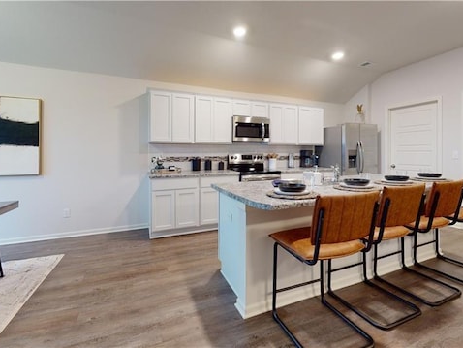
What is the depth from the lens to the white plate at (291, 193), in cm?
174.0
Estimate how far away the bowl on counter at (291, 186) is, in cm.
177.4
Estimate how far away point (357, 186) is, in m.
2.123
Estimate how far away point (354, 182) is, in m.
2.158
